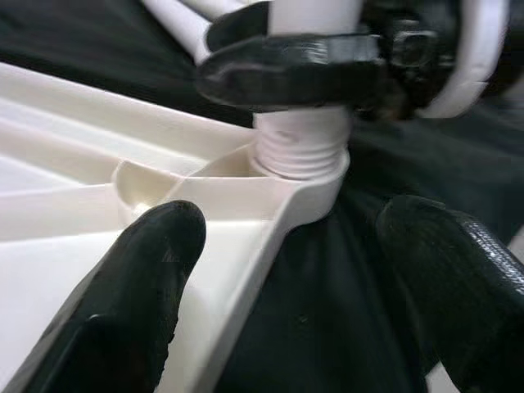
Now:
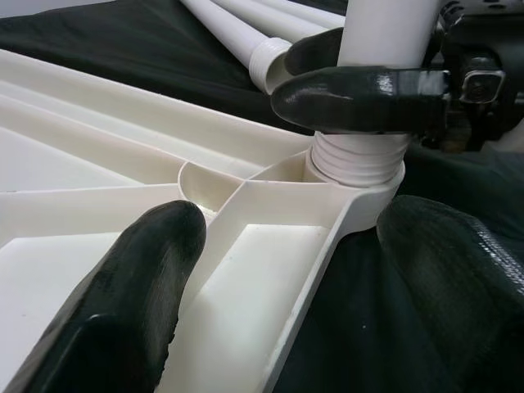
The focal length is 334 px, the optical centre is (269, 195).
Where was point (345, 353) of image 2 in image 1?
[285, 347]
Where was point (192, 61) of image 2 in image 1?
[136, 51]
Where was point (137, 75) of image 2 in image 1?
[74, 67]
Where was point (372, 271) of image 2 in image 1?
[316, 261]
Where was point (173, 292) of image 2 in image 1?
on the gripper
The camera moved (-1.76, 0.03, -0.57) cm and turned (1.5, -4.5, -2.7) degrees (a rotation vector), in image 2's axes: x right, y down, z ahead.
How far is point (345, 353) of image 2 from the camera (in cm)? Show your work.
Same point in image 1: (285, 347)
Lens distortion: small
With the camera's turn undone = (285, 347) rotated by (-1.5, 4.5, 2.7) degrees = (304, 360)
Disparity in x = 304 − 345 = -41 px
Pixels from centre = 304 − 269 = 35 px
Depth = (focal length × move right − pixels from centre × move ahead) ÷ disparity = (334 × (-1.76) − 35 × (-0.57)) ÷ (-41) = (-587.84 − (-19.95)) ÷ (-41) = -567.89 ÷ (-41) = 13.9 cm
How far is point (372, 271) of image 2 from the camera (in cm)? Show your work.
Same point in image 1: (316, 261)
Lens distortion: small
With the camera's turn undone = (316, 261) rotated by (-1.5, 4.5, 2.7) degrees = (340, 274)
Disparity in x = 340 − 372 = -32 px
Pixels from centre = 340 − 269 = 71 px
Depth = (focal length × move right − pixels from centre × move ahead) ÷ disparity = (334 × (-1.76) − 71 × (-0.57)) ÷ (-32) = (-587.84 − (-40.47)) ÷ (-32) = -547.37 ÷ (-32) = 17.1 cm
